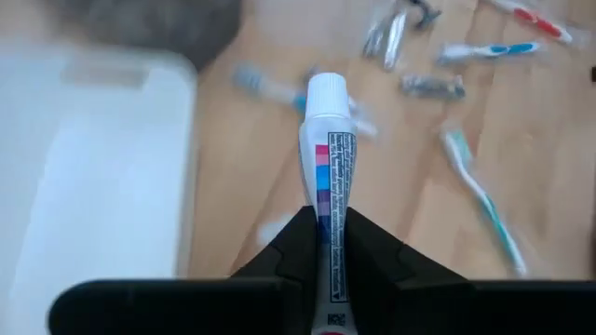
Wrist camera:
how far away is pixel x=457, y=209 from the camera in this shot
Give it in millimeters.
295 mm.
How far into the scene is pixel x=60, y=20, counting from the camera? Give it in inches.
11.3 in.
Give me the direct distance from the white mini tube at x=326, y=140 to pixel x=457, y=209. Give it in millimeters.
238 mm.
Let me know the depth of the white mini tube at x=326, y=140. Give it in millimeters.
114 mm.
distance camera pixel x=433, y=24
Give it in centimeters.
37.4 cm.
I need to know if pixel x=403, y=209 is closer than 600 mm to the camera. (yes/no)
Yes.
